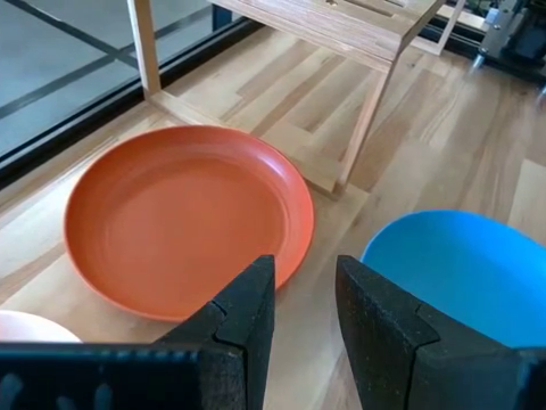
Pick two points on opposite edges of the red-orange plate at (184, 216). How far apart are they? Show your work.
True size ≈ 19.5 cm
Edge pixels: (70, 258), (302, 179)
Size in the image = √((302 - 70)² + (258 - 179)²) = 245 px
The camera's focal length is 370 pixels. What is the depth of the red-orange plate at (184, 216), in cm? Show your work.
Depth = focal length × true size / size in the image = 370 × 19.5 / 245 = 29.4 cm
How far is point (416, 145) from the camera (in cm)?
43.3
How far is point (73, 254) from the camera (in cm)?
26.3
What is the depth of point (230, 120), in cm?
42.2
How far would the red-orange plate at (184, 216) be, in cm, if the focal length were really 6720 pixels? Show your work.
Depth = focal length × true size / size in the image = 6720 × 19.5 / 245 = 534.9 cm
